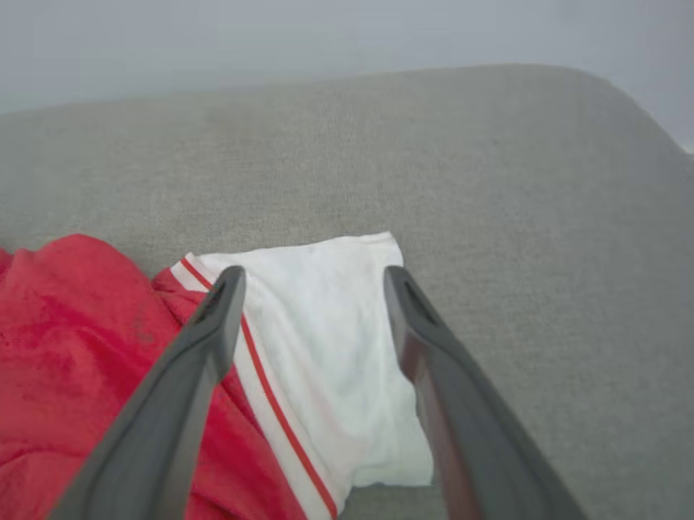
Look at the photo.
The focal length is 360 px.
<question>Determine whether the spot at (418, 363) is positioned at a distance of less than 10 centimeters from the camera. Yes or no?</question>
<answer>yes</answer>
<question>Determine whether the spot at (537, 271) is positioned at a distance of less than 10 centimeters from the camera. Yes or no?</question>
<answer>no</answer>
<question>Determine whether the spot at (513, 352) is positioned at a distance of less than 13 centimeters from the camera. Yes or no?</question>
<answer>no</answer>
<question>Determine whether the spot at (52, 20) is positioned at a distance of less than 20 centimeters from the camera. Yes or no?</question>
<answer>no</answer>
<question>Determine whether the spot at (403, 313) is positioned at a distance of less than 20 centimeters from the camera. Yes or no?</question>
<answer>yes</answer>
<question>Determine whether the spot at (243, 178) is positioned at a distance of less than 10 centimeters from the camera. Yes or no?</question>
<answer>no</answer>
